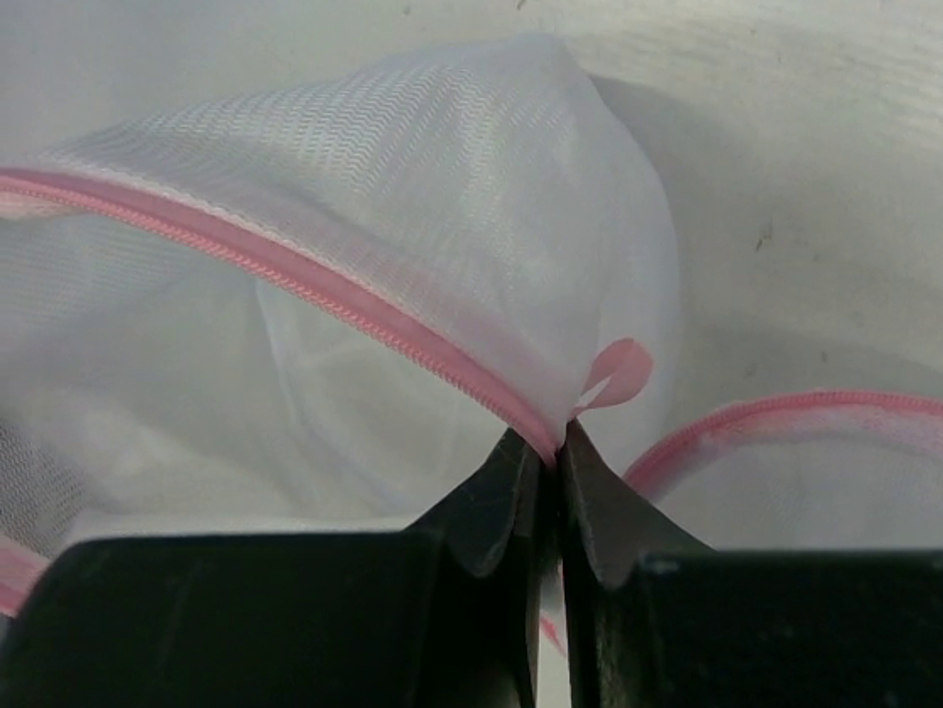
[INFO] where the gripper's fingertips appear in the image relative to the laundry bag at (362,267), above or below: below
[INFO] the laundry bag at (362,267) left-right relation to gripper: left
